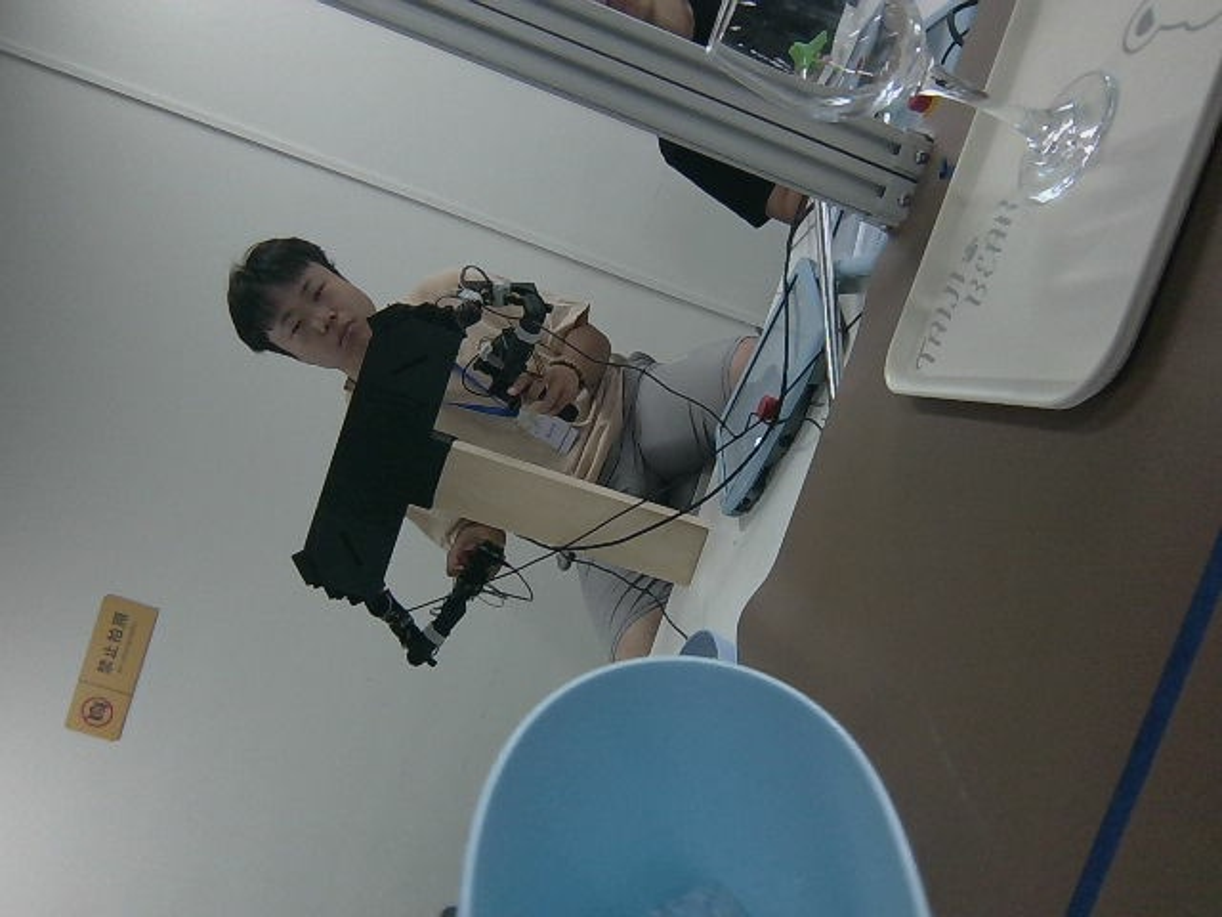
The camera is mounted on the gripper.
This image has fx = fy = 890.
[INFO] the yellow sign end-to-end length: 0.396 m
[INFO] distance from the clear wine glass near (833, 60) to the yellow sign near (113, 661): 2.609 m
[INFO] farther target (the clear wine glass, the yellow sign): the yellow sign
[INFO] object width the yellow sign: 0.148 m
